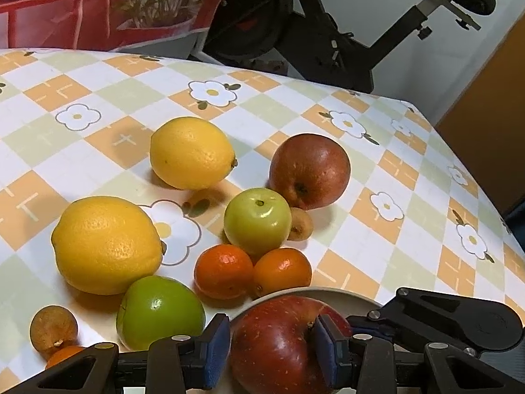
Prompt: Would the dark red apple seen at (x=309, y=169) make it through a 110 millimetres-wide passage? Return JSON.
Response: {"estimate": true}

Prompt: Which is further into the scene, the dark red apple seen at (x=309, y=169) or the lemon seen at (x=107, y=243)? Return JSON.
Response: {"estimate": "dark red apple"}

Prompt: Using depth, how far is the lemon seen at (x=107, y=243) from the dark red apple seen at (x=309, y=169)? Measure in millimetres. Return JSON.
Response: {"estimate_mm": 160}

